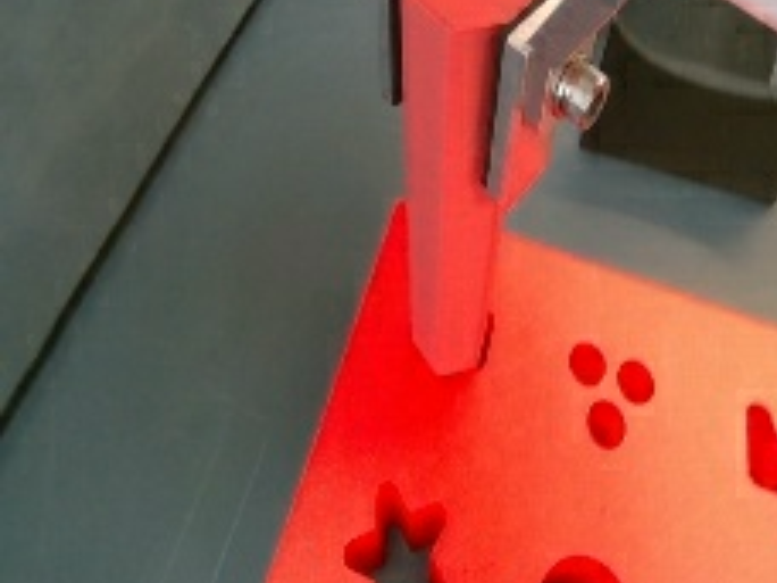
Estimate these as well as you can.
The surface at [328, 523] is 4.8 centimetres above the tabletop.
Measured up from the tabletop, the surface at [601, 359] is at 4.6 centimetres.
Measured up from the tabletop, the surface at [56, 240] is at 2.2 centimetres.
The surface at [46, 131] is 4.7 centimetres above the tabletop.
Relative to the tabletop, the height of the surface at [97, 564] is 0.0 centimetres.
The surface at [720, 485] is 4.8 centimetres above the tabletop.
